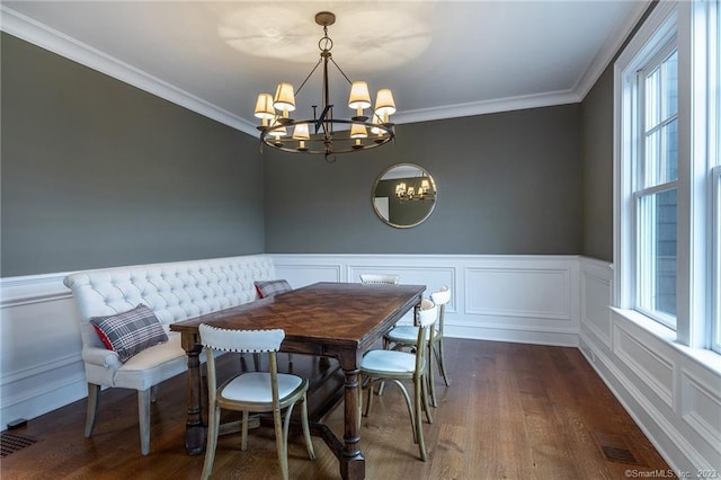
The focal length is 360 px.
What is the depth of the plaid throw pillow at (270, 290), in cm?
366.2
